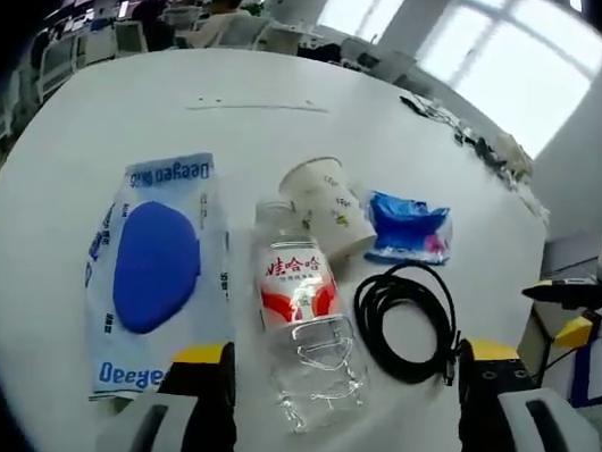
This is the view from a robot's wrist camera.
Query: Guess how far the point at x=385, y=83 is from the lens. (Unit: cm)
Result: about 110.4 cm
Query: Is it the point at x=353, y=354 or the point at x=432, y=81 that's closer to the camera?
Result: the point at x=353, y=354
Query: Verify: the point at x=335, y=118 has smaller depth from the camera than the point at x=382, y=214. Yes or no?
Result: no
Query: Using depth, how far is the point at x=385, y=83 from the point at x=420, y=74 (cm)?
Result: about 147.2 cm
